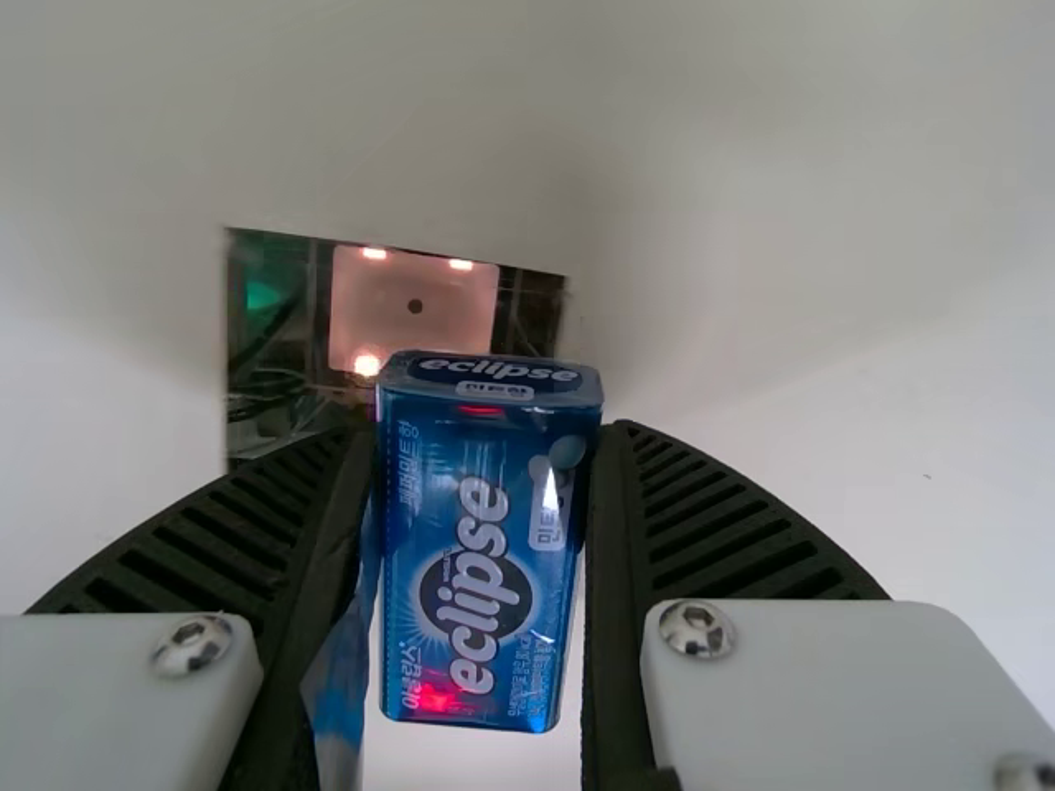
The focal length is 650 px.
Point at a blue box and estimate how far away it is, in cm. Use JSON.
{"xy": [488, 437], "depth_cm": 11.1}
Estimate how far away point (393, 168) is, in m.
0.13
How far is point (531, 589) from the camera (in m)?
0.12
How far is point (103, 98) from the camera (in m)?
0.12
